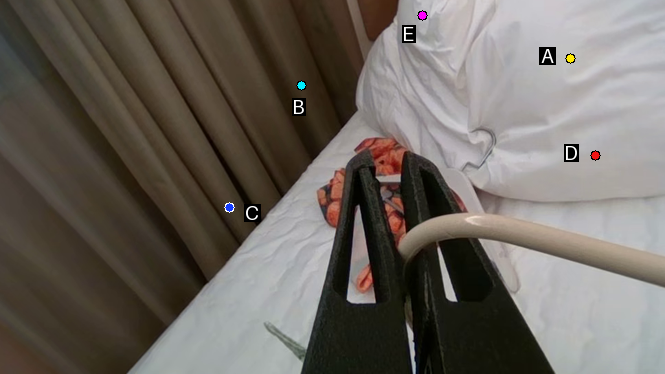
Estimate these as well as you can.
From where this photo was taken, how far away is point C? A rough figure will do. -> 1.49 m
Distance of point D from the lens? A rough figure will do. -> 0.70 m
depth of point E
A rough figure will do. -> 0.83 m
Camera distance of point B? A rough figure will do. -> 1.67 m
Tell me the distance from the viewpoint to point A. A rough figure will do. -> 0.69 m
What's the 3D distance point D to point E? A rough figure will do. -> 0.40 m
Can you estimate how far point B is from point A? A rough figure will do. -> 1.11 m
